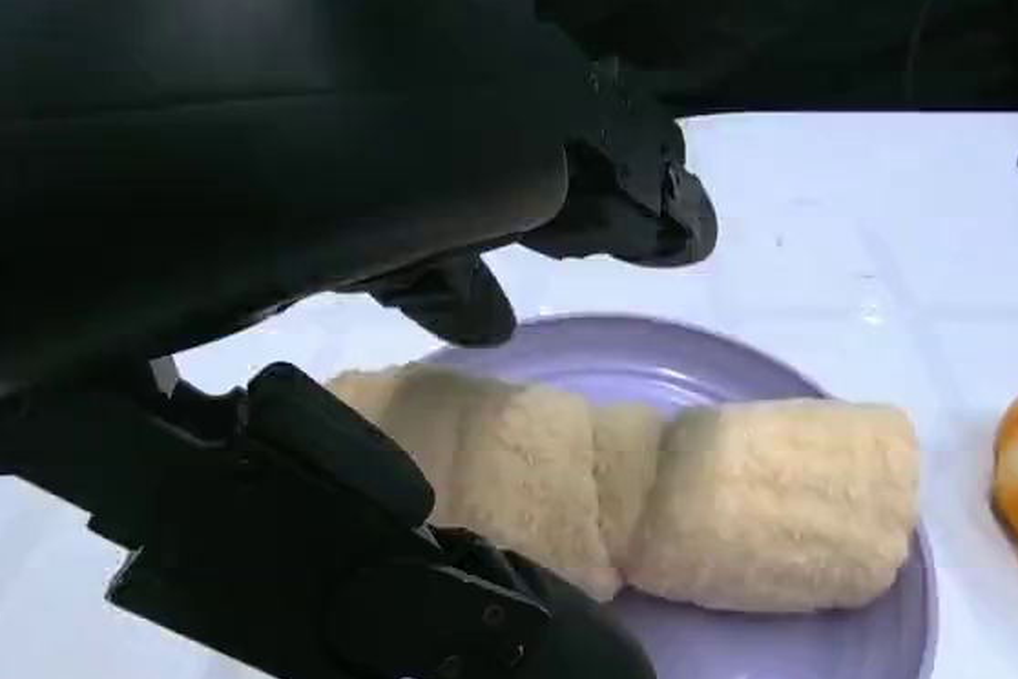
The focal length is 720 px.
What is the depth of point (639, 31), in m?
0.695
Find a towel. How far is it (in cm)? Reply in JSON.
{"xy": [716, 493], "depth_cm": 18.9}
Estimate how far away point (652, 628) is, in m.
0.218
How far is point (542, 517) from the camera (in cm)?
19.5
